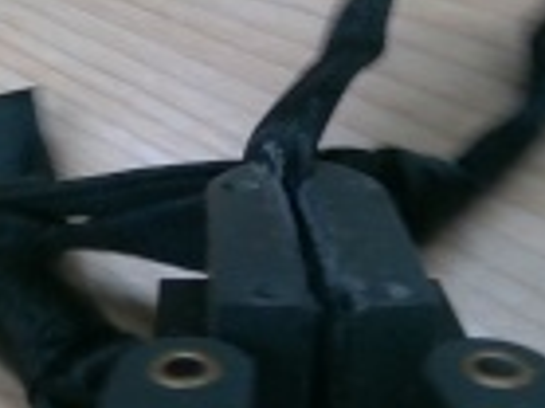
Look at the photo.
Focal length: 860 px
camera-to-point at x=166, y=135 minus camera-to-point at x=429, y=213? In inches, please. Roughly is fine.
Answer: about 1 in
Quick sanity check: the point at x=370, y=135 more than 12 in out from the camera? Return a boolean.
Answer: false
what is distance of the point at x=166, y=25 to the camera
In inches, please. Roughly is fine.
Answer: about 6 in
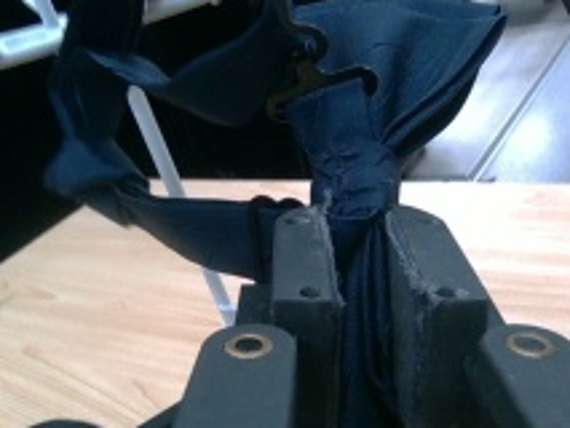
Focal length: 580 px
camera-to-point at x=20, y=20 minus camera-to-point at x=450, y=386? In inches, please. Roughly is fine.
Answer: about 45 in
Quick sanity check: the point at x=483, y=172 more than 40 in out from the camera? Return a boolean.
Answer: true
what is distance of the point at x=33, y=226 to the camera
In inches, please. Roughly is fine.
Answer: about 49 in
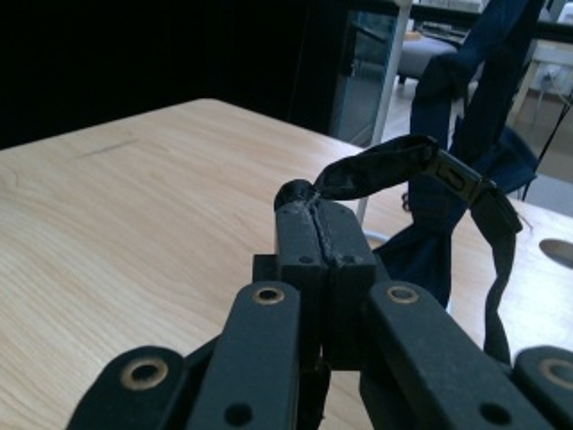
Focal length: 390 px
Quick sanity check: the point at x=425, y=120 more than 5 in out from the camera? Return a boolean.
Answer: true
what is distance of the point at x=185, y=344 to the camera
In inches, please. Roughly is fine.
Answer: about 9 in
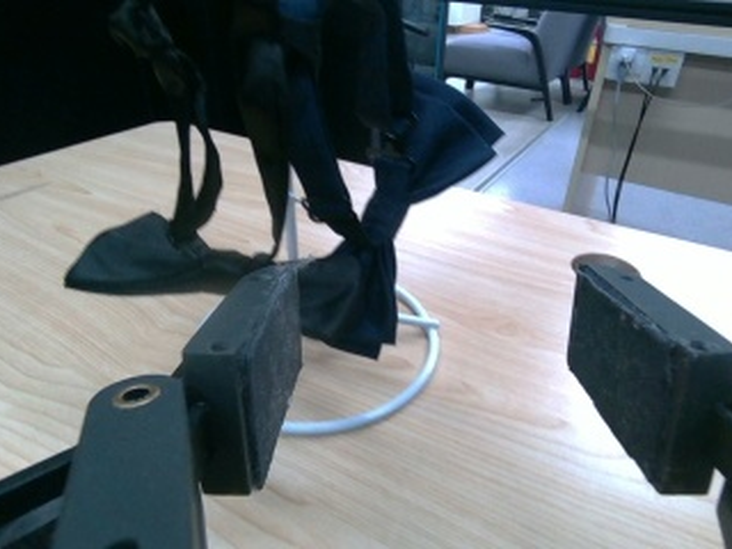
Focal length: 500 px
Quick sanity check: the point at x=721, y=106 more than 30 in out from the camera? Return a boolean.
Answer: true
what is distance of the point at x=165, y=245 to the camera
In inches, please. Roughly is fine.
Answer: about 7 in
